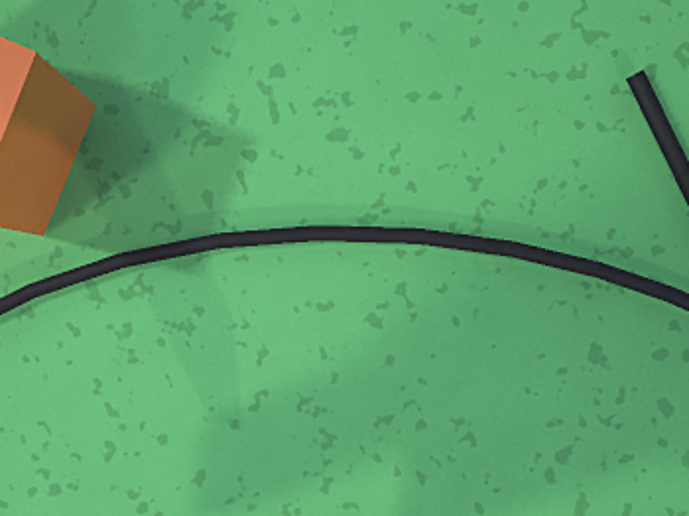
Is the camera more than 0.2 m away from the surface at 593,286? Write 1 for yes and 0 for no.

0

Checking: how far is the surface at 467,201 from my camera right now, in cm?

Estimated at 13.8 cm.

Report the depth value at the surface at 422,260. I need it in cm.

It's roughly 13.7 cm from the lens.

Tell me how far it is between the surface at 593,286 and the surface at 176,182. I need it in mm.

That's roughly 92 mm.

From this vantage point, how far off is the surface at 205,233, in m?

About 0.134 m.

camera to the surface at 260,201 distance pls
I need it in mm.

The camera is 135 mm from the surface at 260,201.

